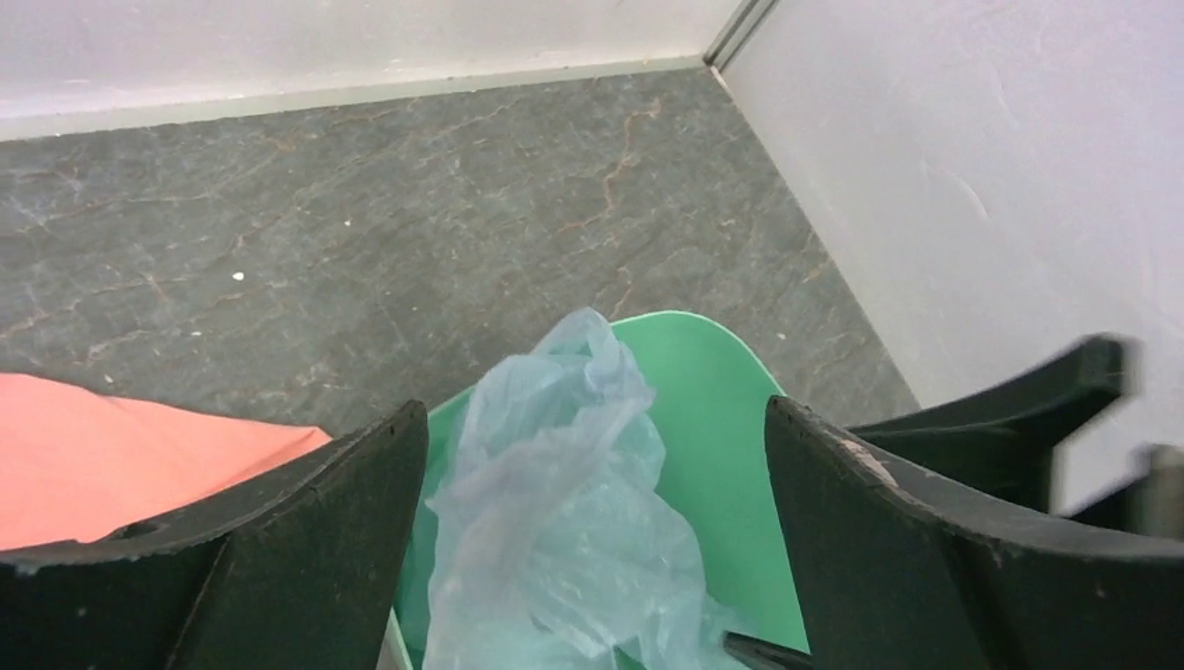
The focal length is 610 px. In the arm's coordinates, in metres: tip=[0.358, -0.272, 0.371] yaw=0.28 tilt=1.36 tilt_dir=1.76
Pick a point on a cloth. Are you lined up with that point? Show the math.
Cloth: at (112, 459)
Spot straight below the gripper: (416, 559)
Offset right in the picture ~ -0.201 m
Offset up in the picture ~ 0.051 m
Picture right, in the arm's axes = (cos(yaw), sin(yaw)) = (cos(0.28), sin(0.28)) = (0.961, 0.276)
Picture up, in the arm's axes = (-sin(yaw), cos(yaw)) = (-0.276, 0.961)
Move = offset right * picture right + offset up * picture up = -0.201 * (0.961, 0.276) + 0.051 * (-0.276, 0.961) = (-0.207, -0.006) m
Target = tip + move = (0.358, -0.272) + (-0.207, -0.006) = (0.151, -0.278) m
Length of the move = sqrt((-0.207)**2 + (-0.006)**2) = 0.207 m
Lined up (within 0.02 m)? 0.207 >= 0.02, so no
